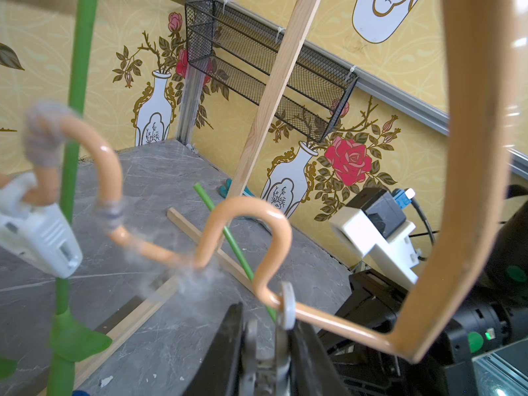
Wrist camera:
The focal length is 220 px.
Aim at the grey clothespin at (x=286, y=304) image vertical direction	up
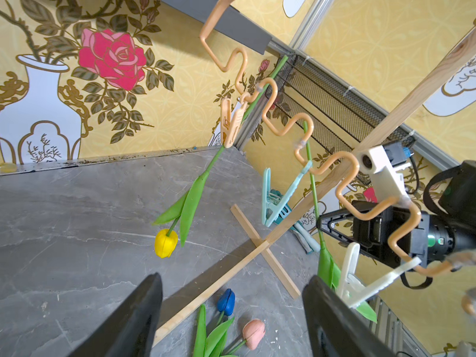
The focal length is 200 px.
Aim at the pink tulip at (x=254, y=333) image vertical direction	down
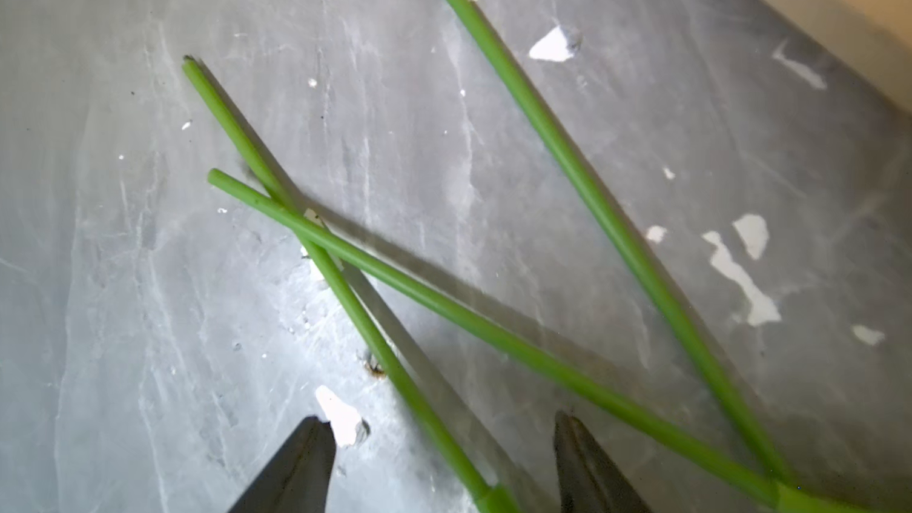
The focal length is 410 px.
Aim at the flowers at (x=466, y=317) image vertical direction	up
